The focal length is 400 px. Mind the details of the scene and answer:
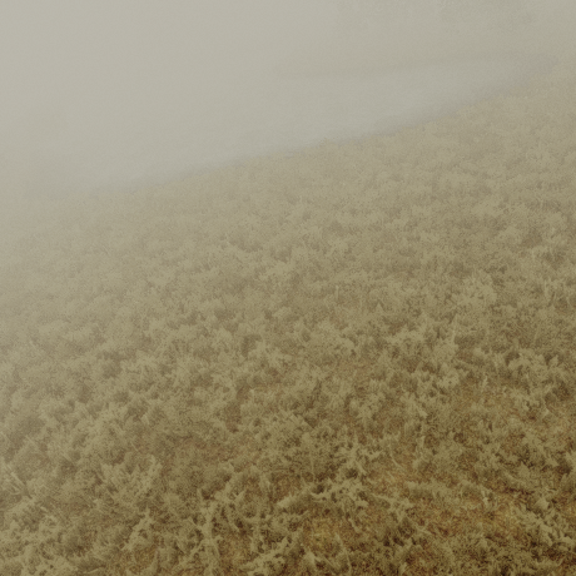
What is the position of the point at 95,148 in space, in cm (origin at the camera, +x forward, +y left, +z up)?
(2681, 1337, 973)

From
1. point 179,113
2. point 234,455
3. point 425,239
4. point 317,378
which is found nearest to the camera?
point 234,455

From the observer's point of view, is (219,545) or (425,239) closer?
(219,545)

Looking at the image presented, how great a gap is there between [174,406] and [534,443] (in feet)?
16.9

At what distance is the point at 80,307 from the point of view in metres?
9.88

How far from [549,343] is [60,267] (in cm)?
1197

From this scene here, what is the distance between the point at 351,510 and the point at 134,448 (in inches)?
132

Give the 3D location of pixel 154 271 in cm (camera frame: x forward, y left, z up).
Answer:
(1044, 353, 47)

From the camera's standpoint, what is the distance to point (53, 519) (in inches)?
213

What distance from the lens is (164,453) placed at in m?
6.20

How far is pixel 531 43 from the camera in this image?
71.1 feet

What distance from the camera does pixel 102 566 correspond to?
520 cm

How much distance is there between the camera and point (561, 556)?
440 centimetres

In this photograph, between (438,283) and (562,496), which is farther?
(438,283)

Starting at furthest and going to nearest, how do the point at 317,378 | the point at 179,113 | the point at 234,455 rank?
the point at 179,113
the point at 317,378
the point at 234,455

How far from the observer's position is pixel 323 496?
4.91 m

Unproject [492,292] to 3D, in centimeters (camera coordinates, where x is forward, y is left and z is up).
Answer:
(672, -335, -5)

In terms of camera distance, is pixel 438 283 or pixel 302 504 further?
pixel 438 283

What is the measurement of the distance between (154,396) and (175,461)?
7.00ft

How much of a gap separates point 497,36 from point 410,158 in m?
18.1
